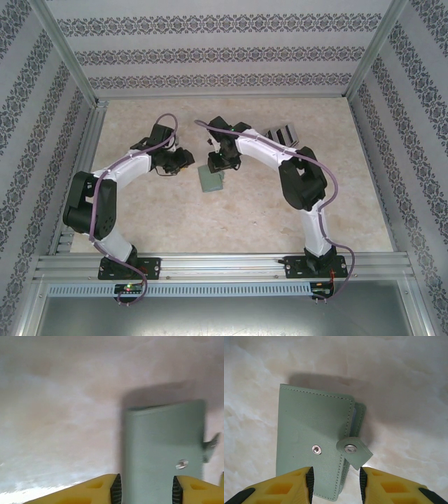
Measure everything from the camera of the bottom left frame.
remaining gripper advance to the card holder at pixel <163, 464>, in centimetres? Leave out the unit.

7.2

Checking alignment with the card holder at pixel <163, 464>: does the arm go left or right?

right

